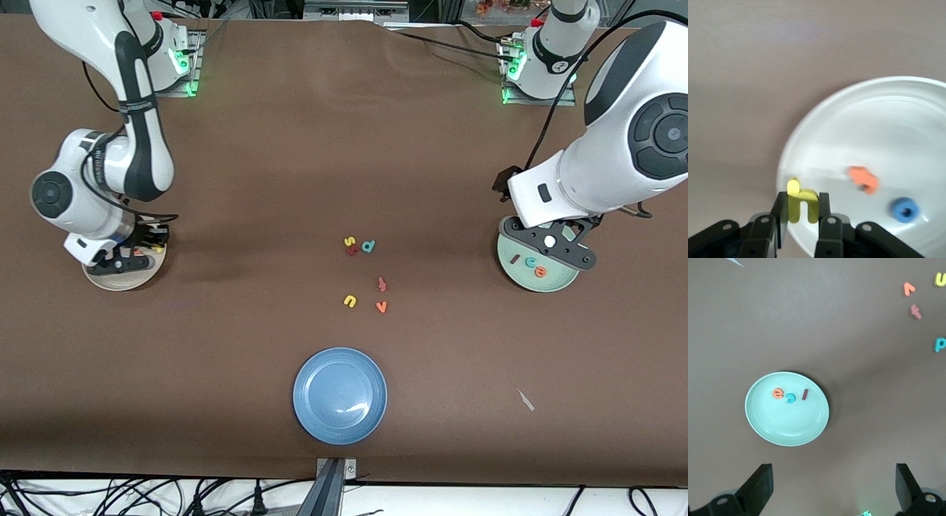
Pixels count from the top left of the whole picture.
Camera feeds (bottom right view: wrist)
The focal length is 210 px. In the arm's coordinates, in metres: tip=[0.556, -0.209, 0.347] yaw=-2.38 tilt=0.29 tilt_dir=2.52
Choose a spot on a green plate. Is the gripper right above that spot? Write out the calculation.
Green plate: pixel (787, 419)
Going straight down, the gripper lands at: (835, 362)
Offset right in the picture ≈ -0.125 m
Offset up in the picture ≈ -0.142 m
Picture right, in the arm's axes = (cos(yaw), sin(yaw)) = (cos(-2.38), sin(-2.38)) = (-0.724, -0.690)
Picture up, in the arm's axes = (-sin(yaw), cos(yaw)) = (0.690, -0.724)
Move = offset right * picture right + offset up * picture up = -0.125 * (-0.724, -0.690) + (-0.142) * (0.690, -0.724) = (-0.007, 0.189) m
Goal = tip + move = (0.556, -0.209) + (-0.007, 0.189) = (0.549, -0.020) m
Distance to move = sqrt((-0.007)^2 + 0.189^2) = 0.189 m
Lined up (within 0.02 m)? 0.189 >= 0.02, so no
